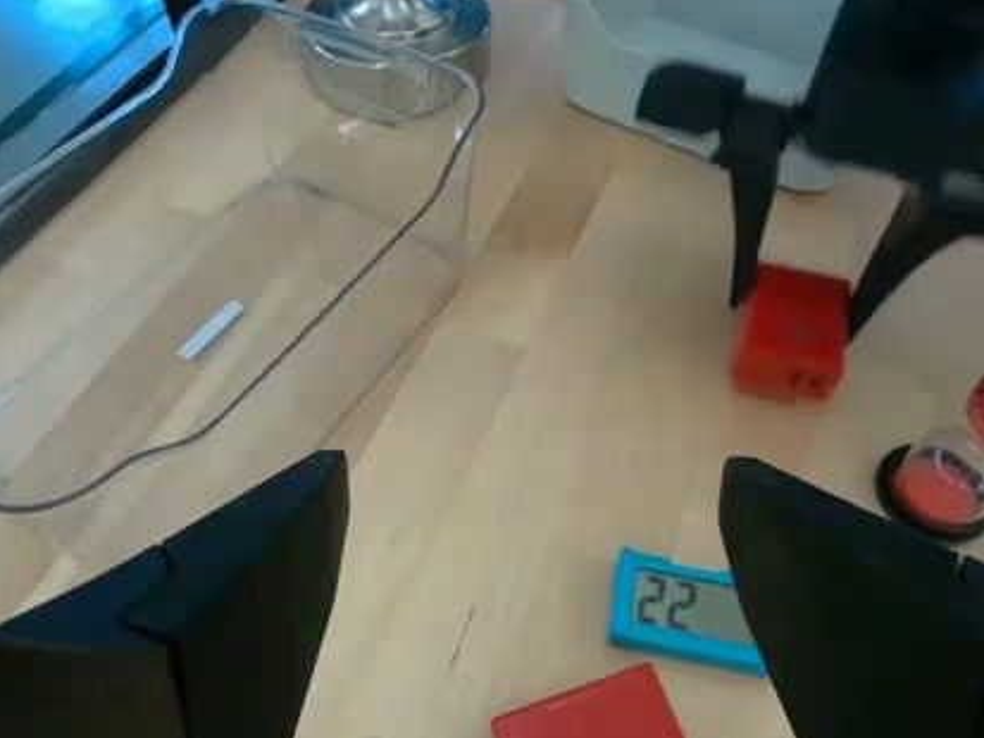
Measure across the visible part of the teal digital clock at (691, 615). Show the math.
Actual size ≈ 3.5 cm
Endpoints: (683, 657), (701, 568)
Size in the image = √((701 − 683)² + (657 − 568)²) = 91 px
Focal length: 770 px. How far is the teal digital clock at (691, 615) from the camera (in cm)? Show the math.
Distance from the camera = focal length × actual size ÷ size in the image = 770 × 3.5 ÷ 91 = 29.6 cm
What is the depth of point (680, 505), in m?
0.332
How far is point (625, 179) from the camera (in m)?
0.459
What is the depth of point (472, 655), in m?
0.296
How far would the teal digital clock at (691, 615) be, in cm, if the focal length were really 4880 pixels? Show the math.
Distance from the camera = focal length × actual size ÷ size in the image = 4880 × 3.5 ÷ 91 = 187.7 cm
